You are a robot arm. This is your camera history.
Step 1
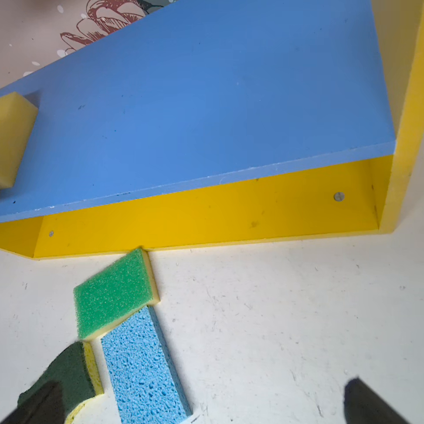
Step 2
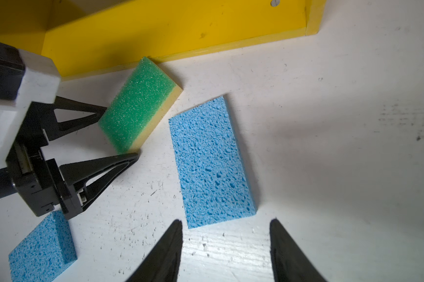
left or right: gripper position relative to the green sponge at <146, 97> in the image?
right
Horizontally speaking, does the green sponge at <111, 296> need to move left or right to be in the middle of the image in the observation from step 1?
right
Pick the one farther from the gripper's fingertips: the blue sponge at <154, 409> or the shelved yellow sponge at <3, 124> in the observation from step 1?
the shelved yellow sponge
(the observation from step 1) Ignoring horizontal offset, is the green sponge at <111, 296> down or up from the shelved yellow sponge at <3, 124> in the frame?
down
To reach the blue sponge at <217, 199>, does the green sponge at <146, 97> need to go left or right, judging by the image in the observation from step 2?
right
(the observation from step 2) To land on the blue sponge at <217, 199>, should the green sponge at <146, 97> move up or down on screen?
down
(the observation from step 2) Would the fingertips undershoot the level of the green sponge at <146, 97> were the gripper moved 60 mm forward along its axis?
yep
